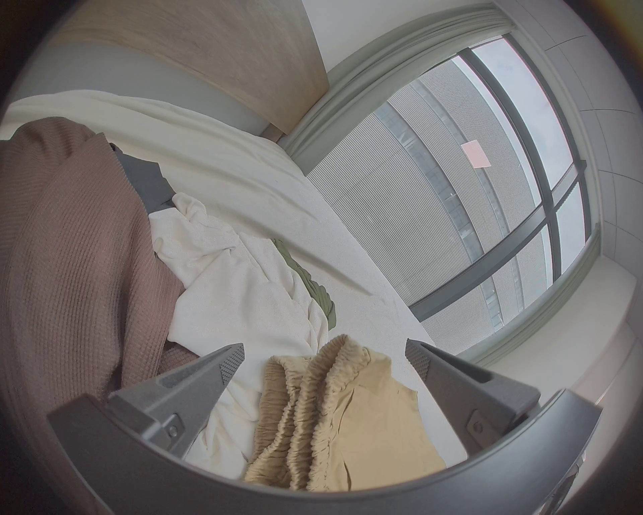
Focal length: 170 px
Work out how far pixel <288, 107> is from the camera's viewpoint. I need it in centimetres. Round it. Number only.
68
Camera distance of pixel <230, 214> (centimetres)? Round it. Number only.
24
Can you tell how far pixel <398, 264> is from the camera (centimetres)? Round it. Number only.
132
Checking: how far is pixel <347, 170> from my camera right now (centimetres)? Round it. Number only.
117
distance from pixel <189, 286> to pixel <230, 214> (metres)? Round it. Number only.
0.16
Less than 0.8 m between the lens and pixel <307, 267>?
yes
